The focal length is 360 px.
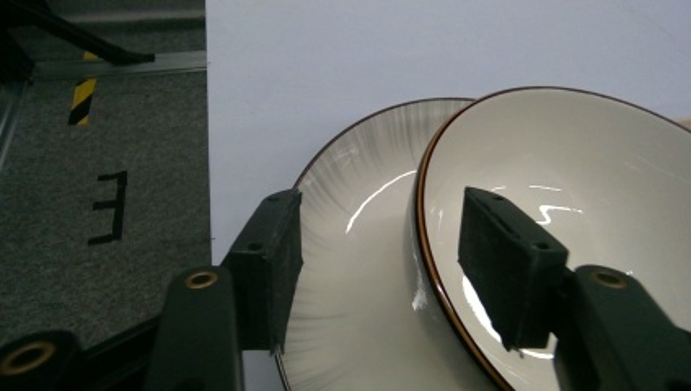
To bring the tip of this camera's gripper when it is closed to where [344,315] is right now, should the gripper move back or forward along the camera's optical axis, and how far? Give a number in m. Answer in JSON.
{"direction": "forward", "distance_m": 0.028}

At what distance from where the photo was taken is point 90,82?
3.258 feet

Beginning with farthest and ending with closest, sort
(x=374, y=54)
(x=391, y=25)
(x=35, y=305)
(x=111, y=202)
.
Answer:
(x=111, y=202) → (x=35, y=305) → (x=391, y=25) → (x=374, y=54)

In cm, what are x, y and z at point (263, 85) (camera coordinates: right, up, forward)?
(-5.1, 6.8, 21.8)

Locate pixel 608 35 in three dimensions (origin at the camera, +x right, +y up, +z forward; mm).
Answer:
(210, 129, 280)

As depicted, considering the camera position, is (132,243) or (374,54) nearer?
(374,54)

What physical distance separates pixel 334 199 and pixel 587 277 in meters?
0.106

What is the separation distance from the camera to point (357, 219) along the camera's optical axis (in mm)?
165

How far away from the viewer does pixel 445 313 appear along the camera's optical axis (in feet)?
0.290

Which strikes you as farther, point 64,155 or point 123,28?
point 123,28

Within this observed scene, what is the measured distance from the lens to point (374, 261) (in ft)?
0.516

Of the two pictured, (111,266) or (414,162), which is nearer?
(414,162)

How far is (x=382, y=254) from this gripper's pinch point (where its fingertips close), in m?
0.050

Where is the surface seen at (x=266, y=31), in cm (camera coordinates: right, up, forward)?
(-5.6, 11.5, 24.7)

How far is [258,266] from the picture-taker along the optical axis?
7.1 centimetres

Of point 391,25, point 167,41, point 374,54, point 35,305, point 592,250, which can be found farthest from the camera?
point 167,41

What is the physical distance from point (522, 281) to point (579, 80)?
0.237m

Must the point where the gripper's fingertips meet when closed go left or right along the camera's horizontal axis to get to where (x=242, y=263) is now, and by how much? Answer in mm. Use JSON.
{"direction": "left", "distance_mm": 30}

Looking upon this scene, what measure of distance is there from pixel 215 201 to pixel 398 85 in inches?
5.28

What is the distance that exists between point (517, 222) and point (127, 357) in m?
0.082

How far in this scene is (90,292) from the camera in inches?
27.64

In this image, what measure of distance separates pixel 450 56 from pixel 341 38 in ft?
0.257

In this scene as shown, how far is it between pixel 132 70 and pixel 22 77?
26.9cm

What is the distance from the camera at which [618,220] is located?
6.13 inches

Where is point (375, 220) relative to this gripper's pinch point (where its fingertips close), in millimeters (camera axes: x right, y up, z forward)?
(4, -4, 53)

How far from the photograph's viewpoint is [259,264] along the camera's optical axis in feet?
0.231

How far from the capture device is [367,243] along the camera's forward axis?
0.161m
